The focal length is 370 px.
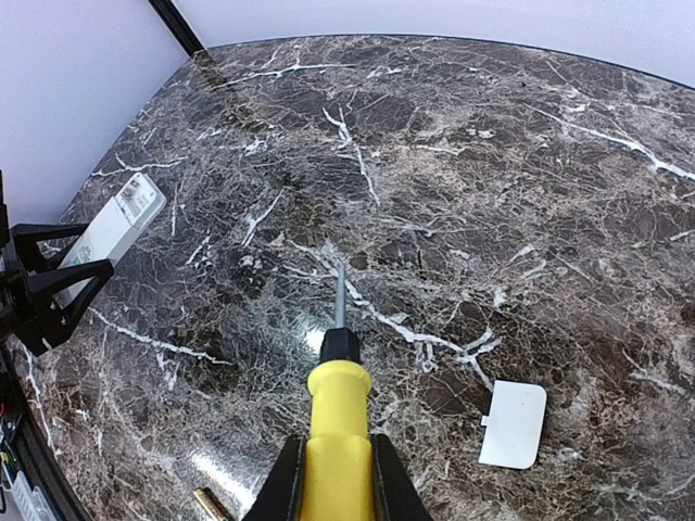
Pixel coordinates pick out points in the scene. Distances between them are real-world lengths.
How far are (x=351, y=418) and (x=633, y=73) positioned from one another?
46.7 centimetres

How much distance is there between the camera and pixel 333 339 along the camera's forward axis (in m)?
0.116

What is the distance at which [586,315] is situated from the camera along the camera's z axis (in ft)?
0.720

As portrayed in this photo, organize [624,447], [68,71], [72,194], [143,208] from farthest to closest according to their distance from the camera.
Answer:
[72,194]
[68,71]
[143,208]
[624,447]

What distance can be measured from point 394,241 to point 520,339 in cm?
12.6

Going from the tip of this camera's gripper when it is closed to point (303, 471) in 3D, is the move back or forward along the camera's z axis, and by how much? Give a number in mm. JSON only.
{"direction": "back", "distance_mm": 20}

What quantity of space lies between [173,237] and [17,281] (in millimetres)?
199

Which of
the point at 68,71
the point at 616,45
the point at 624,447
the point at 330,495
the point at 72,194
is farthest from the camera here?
the point at 72,194

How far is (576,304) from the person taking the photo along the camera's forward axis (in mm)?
226

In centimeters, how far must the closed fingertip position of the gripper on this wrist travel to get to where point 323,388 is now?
1.8

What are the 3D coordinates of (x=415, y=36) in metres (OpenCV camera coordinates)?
(0.107, -0.309, 0.439)

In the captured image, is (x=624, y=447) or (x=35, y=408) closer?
(x=624, y=447)

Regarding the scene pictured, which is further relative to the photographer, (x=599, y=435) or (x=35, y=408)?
(x=35, y=408)

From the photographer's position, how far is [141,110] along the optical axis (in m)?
0.637

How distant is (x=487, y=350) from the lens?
23.6 cm

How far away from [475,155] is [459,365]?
0.613 ft

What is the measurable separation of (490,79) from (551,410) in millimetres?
335

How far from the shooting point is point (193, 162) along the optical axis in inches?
18.08

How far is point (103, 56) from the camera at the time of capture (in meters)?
0.569

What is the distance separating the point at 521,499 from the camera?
181mm

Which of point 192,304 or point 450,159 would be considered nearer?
point 450,159

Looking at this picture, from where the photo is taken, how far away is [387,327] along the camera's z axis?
269 millimetres

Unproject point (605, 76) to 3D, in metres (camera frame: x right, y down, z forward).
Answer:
(0.297, -0.205, 0.303)

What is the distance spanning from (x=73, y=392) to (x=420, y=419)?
1.297ft

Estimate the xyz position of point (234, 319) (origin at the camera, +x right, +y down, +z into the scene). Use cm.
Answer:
(-9.2, 5.1, 31.9)

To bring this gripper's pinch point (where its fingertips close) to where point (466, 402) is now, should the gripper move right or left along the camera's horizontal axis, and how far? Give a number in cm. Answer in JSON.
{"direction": "right", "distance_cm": 8.5}

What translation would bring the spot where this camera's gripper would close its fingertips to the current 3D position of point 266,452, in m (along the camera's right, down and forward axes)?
(-0.054, 0.092, 0.159)
